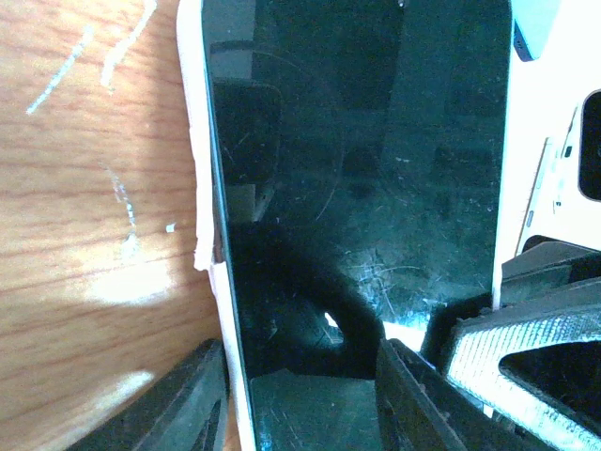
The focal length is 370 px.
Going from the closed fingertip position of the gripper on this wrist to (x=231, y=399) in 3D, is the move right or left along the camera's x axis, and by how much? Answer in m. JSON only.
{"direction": "left", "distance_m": 0.020}

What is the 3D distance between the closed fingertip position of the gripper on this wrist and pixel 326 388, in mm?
13

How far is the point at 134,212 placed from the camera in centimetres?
7.5

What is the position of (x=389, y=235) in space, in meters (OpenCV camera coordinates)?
(0.025, 0.002, 0.100)

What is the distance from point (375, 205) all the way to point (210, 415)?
6.4cm

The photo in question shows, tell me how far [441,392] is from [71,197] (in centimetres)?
7.5

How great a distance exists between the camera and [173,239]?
8.3 cm

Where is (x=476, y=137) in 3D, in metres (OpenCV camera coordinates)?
(0.051, -0.025, 0.103)

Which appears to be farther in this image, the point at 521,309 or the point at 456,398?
the point at 521,309

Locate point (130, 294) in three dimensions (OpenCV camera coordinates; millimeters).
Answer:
(-35, 14, 77)

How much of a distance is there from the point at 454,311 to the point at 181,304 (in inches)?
3.06

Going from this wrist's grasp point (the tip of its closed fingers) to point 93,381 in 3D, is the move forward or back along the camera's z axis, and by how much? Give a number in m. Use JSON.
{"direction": "back", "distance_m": 0.021}

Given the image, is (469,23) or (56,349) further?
(469,23)

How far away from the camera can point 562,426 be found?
3.97 inches

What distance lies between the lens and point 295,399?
99 millimetres

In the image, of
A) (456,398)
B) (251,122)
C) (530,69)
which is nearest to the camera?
(456,398)

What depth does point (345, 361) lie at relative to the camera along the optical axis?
0.10 metres

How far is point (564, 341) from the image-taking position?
98mm

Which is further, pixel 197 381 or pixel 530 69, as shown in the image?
pixel 530 69

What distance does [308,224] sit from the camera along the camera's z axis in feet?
0.30

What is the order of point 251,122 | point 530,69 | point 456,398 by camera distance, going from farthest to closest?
point 530,69, point 251,122, point 456,398

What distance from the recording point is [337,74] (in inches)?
3.47

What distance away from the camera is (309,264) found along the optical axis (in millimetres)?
94

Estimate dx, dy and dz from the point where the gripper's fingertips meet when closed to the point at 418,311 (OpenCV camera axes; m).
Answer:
(0.033, -0.010, 0.011)

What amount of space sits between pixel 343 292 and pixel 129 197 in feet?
0.19
